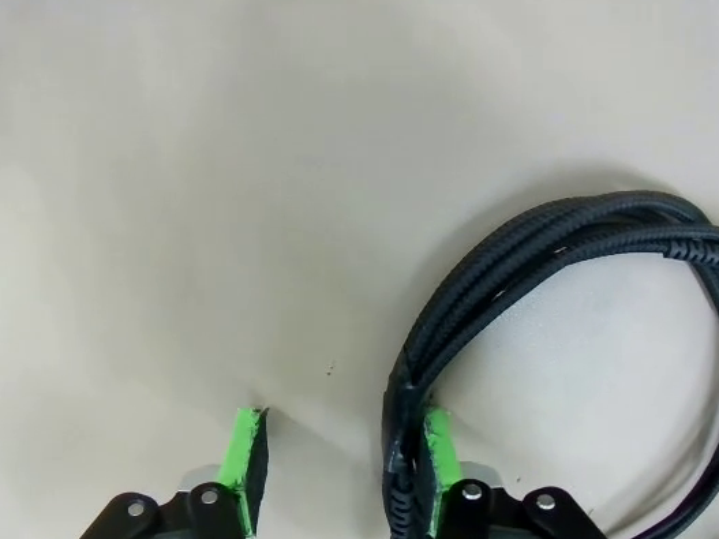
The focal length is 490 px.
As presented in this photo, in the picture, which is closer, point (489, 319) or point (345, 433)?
point (489, 319)

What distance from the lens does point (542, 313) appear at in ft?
0.47

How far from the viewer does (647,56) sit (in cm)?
11.7

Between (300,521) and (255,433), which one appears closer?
(255,433)

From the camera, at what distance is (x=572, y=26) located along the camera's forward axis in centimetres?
11.6

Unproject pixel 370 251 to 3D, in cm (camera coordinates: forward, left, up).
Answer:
(13.9, -0.3, 0.5)

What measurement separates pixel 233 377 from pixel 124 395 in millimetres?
44

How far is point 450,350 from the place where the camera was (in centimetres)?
13.3

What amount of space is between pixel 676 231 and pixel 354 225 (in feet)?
0.30

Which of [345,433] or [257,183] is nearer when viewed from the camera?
[257,183]

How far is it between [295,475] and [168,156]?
0.12m

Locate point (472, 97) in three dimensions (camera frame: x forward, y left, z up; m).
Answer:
(0.124, -0.030, 0.046)

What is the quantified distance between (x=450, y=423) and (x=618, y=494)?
3.45 inches

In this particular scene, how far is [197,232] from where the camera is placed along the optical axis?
13.8cm

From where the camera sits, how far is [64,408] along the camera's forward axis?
0.16 m

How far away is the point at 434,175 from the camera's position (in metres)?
0.13

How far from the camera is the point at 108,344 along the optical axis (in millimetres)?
151

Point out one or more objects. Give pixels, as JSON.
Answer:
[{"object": "coiled black cable", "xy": [565, 314]}]
